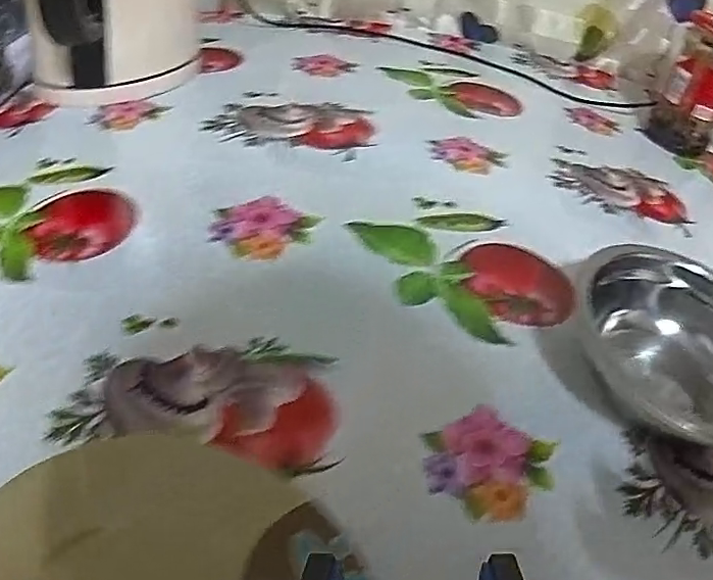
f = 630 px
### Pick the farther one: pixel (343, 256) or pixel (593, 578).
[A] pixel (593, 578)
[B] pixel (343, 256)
[B]

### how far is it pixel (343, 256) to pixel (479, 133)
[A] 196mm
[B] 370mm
[A]

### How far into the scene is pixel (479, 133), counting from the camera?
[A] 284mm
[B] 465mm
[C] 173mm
[B]

